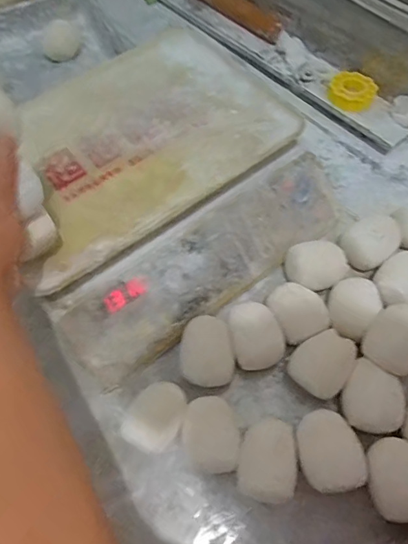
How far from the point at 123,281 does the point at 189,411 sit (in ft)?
0.45

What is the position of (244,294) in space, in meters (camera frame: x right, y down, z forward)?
(0.044, 0.025, 0.501)

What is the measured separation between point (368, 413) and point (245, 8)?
63.0cm

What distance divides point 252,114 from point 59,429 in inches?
14.59

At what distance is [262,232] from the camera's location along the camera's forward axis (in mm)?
485

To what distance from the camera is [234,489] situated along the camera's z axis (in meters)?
0.40

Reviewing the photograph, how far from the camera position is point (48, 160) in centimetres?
47.2

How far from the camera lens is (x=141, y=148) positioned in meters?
0.47

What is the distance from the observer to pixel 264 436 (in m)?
0.40

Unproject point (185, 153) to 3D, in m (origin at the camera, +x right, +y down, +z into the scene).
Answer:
(-0.019, -0.125, 0.469)

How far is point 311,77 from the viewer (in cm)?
65.5

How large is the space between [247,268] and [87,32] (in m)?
0.49

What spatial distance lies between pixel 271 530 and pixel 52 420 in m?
0.23

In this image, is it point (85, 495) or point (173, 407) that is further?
point (173, 407)

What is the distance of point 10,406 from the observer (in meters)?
0.24

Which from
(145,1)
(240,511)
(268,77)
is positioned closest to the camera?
(240,511)

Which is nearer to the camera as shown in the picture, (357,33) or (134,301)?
(134,301)

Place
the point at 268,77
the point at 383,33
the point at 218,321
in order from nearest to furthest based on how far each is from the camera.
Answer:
the point at 218,321 → the point at 383,33 → the point at 268,77

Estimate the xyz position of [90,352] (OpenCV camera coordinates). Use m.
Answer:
(-0.107, 0.076, 0.429)

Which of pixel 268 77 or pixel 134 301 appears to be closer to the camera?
pixel 134 301

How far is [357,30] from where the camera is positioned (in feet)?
2.05

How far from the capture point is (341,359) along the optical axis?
430 mm

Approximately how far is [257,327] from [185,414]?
105 millimetres
